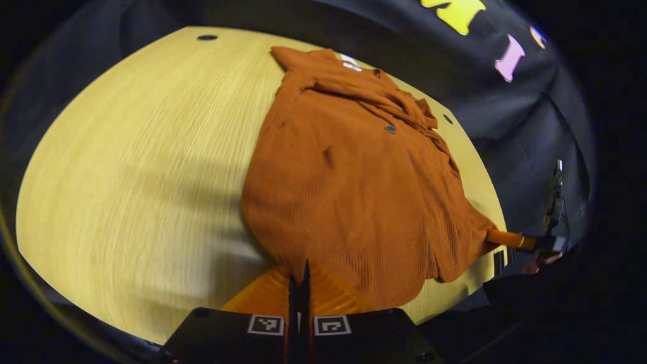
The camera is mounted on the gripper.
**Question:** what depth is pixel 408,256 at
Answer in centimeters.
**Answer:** It's roughly 21.5 centimeters from the lens.

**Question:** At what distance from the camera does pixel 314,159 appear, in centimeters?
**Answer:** The depth is 23.0 centimeters.

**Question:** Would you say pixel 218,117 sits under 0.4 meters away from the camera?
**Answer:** Yep

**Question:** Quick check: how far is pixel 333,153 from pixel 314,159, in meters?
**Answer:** Roughly 0.030 meters.

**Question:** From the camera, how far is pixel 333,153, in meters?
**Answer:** 0.247 meters or so.

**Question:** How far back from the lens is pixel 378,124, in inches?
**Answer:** I'd say 13.4 inches.

